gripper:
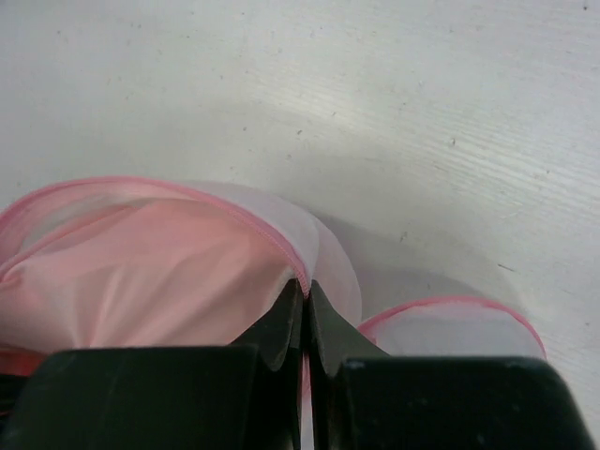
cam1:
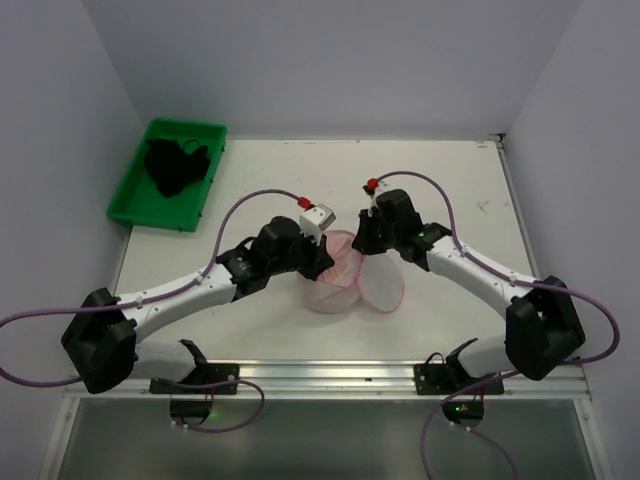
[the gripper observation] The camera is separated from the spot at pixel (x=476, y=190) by 221 millimeters.
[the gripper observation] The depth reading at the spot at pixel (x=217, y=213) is 152 millimeters.
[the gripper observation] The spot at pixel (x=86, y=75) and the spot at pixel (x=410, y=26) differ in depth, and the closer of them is the spot at pixel (x=410, y=26).
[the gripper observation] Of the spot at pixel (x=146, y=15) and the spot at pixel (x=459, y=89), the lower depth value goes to the spot at pixel (x=459, y=89).
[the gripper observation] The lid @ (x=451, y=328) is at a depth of 233 millimeters.
